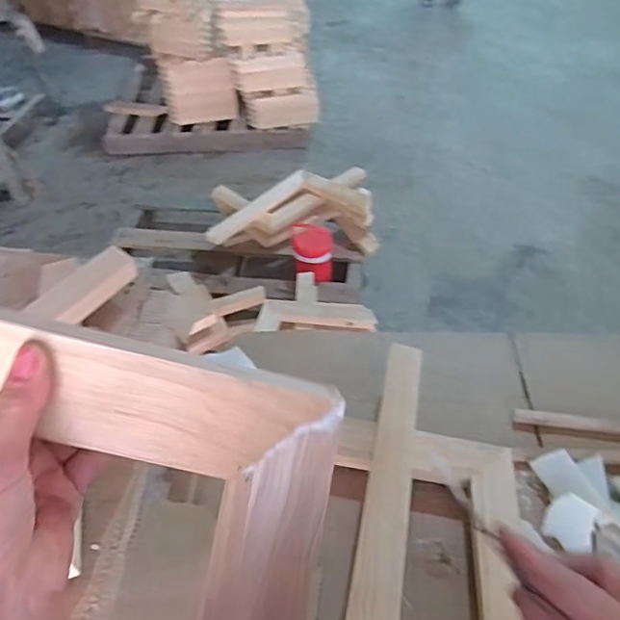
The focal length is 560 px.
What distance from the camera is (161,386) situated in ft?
0.914

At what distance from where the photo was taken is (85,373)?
0.892 ft

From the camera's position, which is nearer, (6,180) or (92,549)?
(92,549)

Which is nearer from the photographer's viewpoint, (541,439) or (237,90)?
(541,439)

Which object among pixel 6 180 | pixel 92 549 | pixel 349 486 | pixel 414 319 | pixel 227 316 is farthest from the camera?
pixel 6 180

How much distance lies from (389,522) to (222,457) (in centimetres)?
42.3

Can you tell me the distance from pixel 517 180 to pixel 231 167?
46.00 inches

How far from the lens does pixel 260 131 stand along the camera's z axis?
238.5cm

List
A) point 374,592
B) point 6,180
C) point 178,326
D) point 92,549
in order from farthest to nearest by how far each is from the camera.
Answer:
point 6,180, point 178,326, point 374,592, point 92,549

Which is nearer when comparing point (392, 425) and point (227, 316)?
point (392, 425)

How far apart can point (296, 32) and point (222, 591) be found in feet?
7.435

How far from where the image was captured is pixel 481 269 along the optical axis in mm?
1805

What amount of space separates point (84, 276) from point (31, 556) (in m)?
0.541

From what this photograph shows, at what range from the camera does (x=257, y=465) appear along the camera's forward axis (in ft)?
0.958

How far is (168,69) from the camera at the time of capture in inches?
89.34

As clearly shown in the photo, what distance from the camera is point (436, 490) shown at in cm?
70.6

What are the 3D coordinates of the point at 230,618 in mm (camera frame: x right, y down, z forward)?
(-43, 168, 303)

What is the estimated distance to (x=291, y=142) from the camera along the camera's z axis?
2397 mm

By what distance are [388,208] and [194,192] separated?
778 millimetres

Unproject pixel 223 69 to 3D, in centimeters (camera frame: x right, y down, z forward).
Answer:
(-35.0, -97.5, 226.4)

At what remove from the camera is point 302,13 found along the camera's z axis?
2.531 m

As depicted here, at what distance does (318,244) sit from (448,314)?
485mm

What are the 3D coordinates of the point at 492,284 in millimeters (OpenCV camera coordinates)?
(582, -81, 1779)
